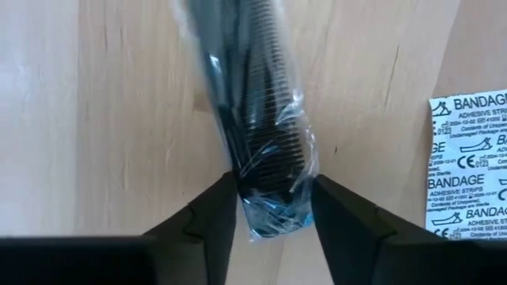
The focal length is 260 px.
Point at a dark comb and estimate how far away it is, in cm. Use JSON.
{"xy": [265, 134], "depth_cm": 9.6}
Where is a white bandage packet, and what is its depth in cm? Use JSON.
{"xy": [467, 159], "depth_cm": 10.7}
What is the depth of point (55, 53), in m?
0.098
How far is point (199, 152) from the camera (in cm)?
10.6
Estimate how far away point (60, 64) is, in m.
0.099
